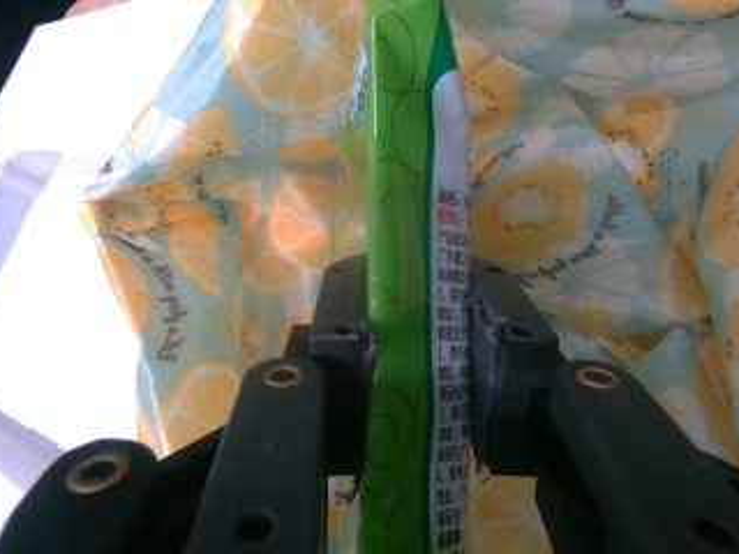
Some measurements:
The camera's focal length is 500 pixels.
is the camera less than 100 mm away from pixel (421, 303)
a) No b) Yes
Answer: b
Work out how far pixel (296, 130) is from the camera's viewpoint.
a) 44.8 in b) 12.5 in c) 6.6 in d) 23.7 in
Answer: c
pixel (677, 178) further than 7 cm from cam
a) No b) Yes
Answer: b
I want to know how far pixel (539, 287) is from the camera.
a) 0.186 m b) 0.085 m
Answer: a
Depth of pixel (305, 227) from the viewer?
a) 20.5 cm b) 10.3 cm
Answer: a
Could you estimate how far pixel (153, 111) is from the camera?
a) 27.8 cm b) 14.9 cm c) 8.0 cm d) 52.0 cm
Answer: b
